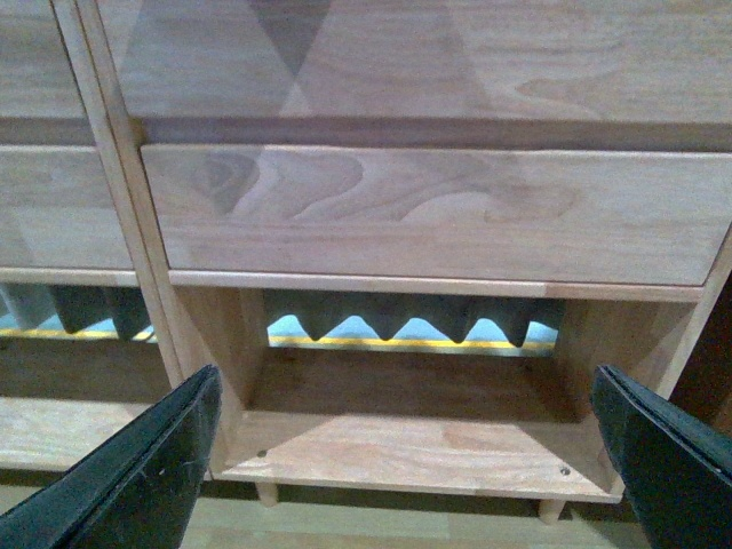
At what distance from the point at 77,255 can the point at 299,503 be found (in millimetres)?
519

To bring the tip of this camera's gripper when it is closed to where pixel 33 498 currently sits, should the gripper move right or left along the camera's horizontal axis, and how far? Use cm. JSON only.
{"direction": "left", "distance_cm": 5.4}

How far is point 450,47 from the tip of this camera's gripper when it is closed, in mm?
327

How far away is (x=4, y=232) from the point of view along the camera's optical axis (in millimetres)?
478

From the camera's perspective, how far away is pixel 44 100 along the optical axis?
40.0 cm

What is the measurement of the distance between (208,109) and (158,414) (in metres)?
0.366

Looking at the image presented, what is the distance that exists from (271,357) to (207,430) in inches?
31.75

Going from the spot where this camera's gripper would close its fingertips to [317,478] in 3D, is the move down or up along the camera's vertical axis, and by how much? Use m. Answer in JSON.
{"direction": "down", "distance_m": 0.268}

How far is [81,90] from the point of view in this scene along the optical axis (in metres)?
0.391

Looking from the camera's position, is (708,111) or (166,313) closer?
(708,111)

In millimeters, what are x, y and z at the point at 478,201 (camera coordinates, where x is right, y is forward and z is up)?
(102, 415, 71)

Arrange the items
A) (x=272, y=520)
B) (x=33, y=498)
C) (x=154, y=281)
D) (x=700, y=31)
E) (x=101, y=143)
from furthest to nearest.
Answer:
(x=272, y=520)
(x=154, y=281)
(x=101, y=143)
(x=700, y=31)
(x=33, y=498)

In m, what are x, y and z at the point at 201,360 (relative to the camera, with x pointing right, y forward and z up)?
(-0.209, 0.579, -0.103)

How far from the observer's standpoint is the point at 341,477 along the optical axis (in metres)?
0.664

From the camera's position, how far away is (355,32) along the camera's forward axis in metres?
0.350

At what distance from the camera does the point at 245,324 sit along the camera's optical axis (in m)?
0.727

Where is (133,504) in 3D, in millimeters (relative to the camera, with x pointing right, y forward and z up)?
(-36, 69, -34)

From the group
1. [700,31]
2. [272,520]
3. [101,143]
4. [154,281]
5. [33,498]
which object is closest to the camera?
[33,498]

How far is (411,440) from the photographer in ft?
2.350

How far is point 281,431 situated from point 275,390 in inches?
3.57

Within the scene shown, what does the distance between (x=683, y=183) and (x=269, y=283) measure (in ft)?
1.304

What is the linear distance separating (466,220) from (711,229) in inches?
8.83

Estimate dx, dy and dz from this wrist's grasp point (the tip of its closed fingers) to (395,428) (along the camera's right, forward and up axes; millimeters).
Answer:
(39, 638, -219)

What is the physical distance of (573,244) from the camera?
1.419 feet

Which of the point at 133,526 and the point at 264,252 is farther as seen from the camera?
the point at 264,252

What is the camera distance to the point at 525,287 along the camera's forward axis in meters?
0.459

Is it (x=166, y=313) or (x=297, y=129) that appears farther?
(x=166, y=313)
